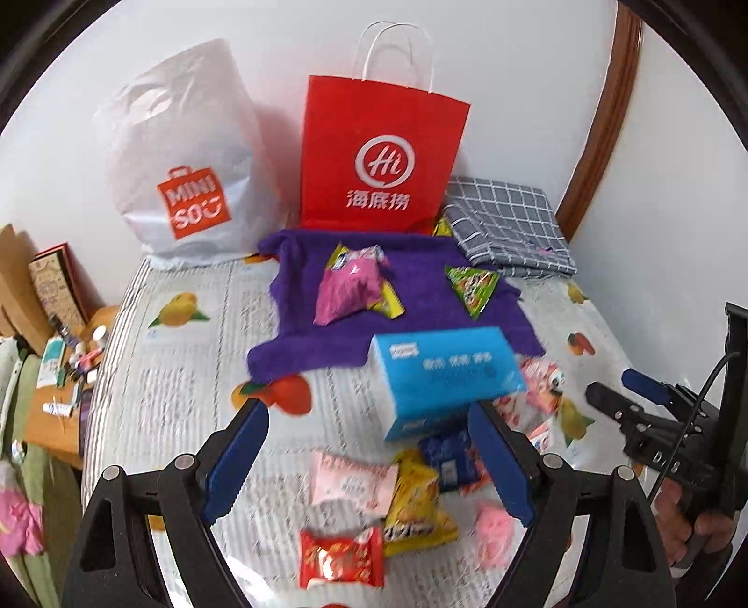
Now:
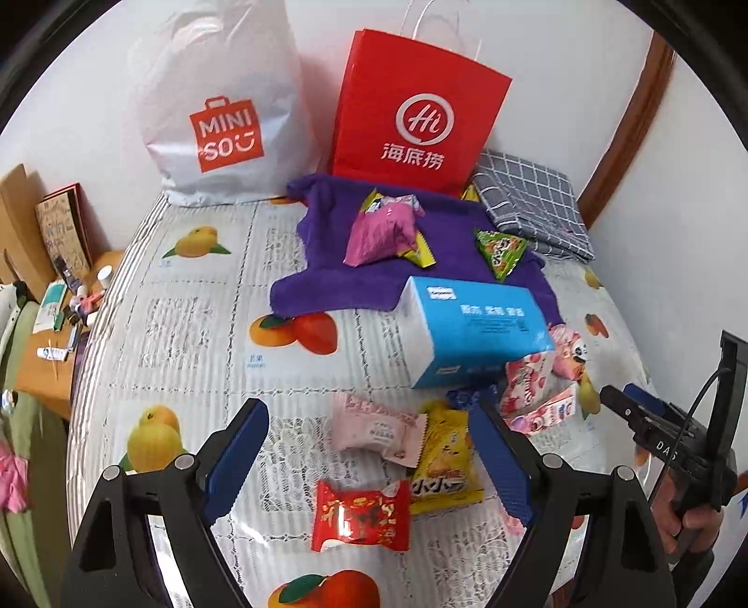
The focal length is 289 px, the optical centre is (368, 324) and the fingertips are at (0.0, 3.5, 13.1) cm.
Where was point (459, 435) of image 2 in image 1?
[421, 489]
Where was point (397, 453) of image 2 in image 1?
[369, 503]
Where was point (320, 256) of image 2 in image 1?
[289, 322]
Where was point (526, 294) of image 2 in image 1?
[496, 334]
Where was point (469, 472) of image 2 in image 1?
[436, 518]
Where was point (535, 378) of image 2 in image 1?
[507, 418]
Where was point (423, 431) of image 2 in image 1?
[394, 481]
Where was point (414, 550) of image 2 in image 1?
[393, 585]
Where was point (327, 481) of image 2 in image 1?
[309, 529]
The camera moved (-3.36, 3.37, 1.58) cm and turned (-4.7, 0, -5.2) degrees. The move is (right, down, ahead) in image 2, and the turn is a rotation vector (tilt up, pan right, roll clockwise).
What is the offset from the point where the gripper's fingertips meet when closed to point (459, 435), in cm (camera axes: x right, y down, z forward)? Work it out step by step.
Match in image 1: (421, 489)
Lens distortion: noticeable, but triangulation still works here
With the camera's turn undone = (421, 489) rotated by (4.7, 0, 5.2) degrees = (405, 463)
Disparity in x = 405 - 459 = -54 px
Pixels from centre = 405 - 368 = 37 px
Depth = (focal length * move right - pixels from centre * move ahead) / disparity = (289 * (-3.36) - 37 * 1.58) / (-54) = (-971.04 - 58.46) / (-54) = -1029.5 / (-54) = 19.1 cm
Right of the camera ≈ 6.7 cm
Down from the camera ≈ 8.0 cm
From the fingertips = (right, down, depth) - fingertips = (6.7, 8.0, 19.1) - (0.0, 3.5, 13.1) = (6.7, 4.5, 6.0) cm
Between the fingers? no
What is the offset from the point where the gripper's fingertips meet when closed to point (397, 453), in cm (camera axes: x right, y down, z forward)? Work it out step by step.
Match in image 1: (369, 503)
Lens distortion: too large to triangulate
Estimated depth ≈ 20.3 cm
Right of the camera ≈ 2.2 cm
Down from the camera ≈ 9.8 cm
From the fingertips = (right, down, depth) - fingertips = (2.2, 9.8, 20.3) - (0.0, 3.5, 13.1) = (2.2, 6.3, 7.2) cm
Between the fingers? no
